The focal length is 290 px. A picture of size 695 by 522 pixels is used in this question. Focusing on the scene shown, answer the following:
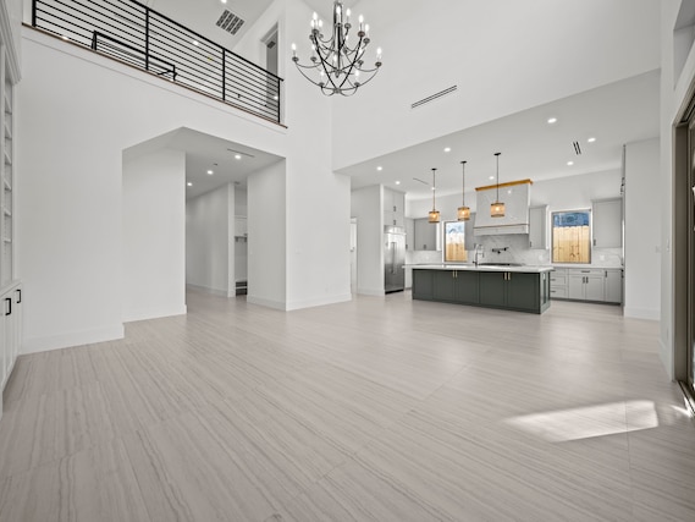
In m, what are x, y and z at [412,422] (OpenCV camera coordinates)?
(0.43, 1.08, 1.97)

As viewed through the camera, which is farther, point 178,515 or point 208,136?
point 208,136

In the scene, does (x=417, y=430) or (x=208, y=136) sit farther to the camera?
(x=208, y=136)

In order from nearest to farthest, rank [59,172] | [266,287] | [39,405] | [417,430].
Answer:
[417,430] < [39,405] < [59,172] < [266,287]

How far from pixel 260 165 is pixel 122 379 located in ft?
17.0

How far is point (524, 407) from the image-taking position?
2.16 m

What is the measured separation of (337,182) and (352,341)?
15.1ft

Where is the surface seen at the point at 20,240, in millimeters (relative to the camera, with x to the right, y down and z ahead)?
(-3762, -238, 3333)

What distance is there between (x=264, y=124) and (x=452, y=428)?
5906 mm

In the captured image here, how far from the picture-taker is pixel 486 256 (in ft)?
30.1

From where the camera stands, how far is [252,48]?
7.76 meters

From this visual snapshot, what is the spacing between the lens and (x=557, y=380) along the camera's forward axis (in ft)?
8.67

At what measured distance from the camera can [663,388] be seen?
2.51 m

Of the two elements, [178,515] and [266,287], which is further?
[266,287]

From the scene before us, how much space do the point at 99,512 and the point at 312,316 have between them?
439cm

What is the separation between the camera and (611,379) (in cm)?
268

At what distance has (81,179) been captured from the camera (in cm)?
371

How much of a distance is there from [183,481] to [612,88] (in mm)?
5669

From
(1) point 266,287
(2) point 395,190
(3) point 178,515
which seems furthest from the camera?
(2) point 395,190

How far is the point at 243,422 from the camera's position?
6.47ft

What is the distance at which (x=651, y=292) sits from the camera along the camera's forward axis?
17.3 ft

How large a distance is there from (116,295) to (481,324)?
214 inches

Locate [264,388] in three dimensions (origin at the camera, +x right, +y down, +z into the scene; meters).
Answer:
(-0.71, 1.09, 2.50)
